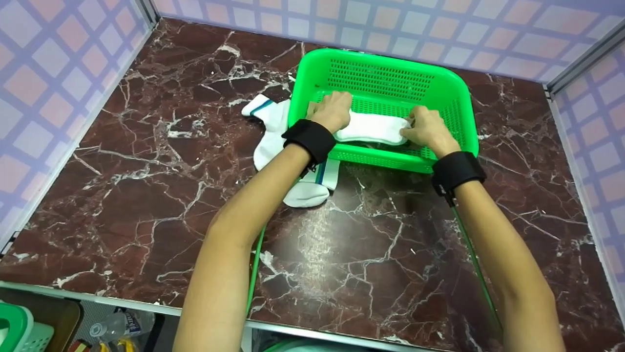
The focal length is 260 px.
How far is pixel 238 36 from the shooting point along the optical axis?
0.711 m

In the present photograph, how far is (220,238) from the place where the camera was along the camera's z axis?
0.307m

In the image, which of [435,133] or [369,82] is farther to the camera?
[369,82]

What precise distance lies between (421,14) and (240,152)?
1.891 feet

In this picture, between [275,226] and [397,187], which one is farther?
[397,187]

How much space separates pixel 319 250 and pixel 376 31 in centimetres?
61.6

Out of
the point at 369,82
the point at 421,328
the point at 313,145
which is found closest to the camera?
the point at 313,145

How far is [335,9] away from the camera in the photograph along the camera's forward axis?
67.6cm

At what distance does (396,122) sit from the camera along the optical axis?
0.571 metres

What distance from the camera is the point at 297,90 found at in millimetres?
527

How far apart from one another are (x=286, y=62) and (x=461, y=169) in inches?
20.28

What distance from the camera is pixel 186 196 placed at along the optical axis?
1.657ft

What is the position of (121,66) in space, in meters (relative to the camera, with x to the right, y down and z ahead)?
(-0.522, -0.308, 0.692)

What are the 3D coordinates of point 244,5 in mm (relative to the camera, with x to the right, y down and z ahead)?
(-192, -481, 704)

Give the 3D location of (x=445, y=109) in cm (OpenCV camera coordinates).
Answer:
(30.8, -16.9, 60.7)

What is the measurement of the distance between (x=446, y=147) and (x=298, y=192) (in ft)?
0.913

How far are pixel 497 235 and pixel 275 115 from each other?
470 millimetres

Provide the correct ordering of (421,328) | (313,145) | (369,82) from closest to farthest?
(313,145), (421,328), (369,82)

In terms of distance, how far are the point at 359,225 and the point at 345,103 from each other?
236 millimetres

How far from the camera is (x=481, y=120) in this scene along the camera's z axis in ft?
2.171

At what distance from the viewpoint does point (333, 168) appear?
1.796 feet

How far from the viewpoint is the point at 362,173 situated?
56.3 cm

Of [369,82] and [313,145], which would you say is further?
[369,82]
